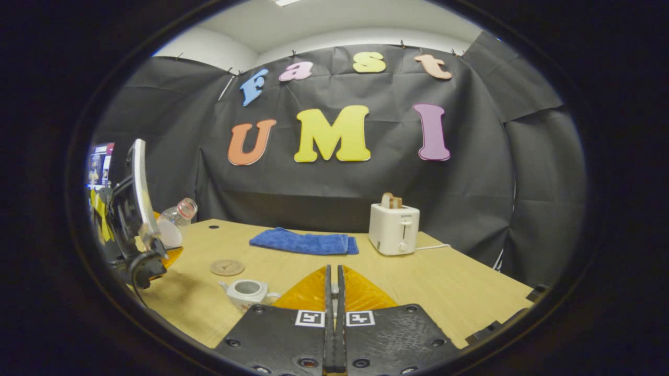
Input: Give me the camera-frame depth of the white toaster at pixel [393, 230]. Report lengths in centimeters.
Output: 47.5
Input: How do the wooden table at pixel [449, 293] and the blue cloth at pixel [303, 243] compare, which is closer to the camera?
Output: wooden table
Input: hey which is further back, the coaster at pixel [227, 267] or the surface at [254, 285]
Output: coaster at pixel [227, 267]
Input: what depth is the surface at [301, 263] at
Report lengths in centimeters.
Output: 42.3
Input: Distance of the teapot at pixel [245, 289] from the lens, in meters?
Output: 0.195
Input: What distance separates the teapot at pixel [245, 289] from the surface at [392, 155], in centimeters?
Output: 72.2
